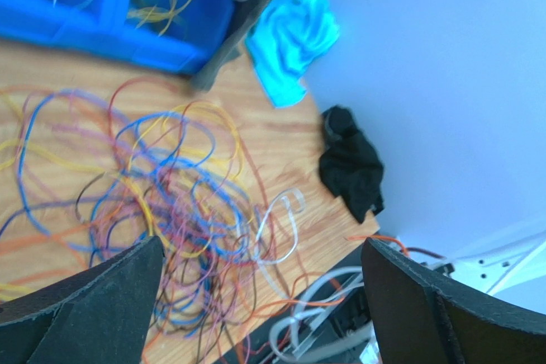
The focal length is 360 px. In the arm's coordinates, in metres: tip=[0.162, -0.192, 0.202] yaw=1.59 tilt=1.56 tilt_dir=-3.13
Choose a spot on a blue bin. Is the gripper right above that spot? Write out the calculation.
Blue bin: at (82, 24)
Where the gripper would land: (70, 350)
Gap right in the image ≈ -0.101 m (measured parallel to the ground, though from here the point appears right of the landing spot)
Gap up in the image ≈ 0.249 m
Image right, in the arm's axes = (cos(yaw), sin(yaw)) = (cos(1.59), sin(1.59)) = (-0.019, 1.000)
Image up, in the arm's axes = (-sin(yaw), cos(yaw)) = (-1.000, -0.019)
Move = gap right * image right + gap up * image up = -0.101 * (-0.019, 1.000) + 0.249 * (-1.000, -0.019) = (-0.247, -0.106) m
Target = tip + move = (0.162, -0.192) + (-0.247, -0.106) = (-0.085, -0.298) m
Length of the move = sqrt((-0.247)^2 + (-0.106)^2) = 0.269 m
Lined up (within 0.02 m)? 0.269 >= 0.02, so no
